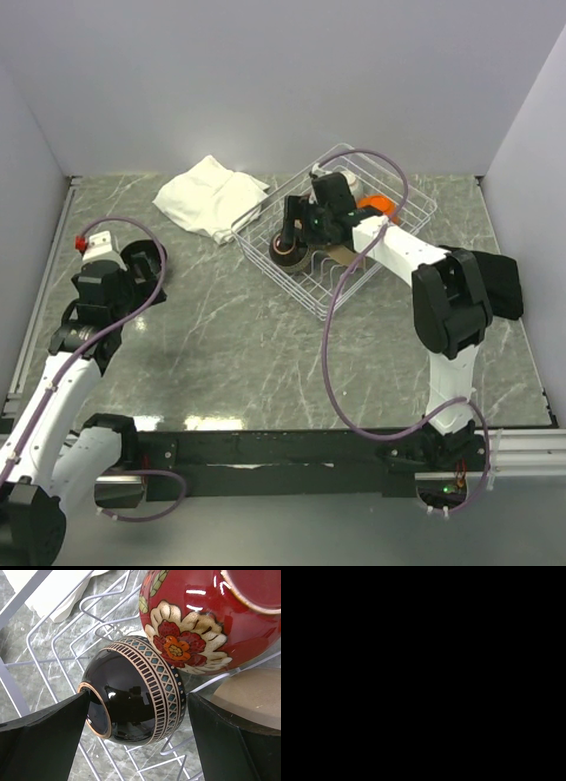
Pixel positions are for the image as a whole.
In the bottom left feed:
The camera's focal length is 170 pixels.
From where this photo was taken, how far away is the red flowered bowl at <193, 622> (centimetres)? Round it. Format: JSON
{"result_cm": 10}
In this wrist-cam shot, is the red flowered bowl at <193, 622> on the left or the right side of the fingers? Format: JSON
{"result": "right"}
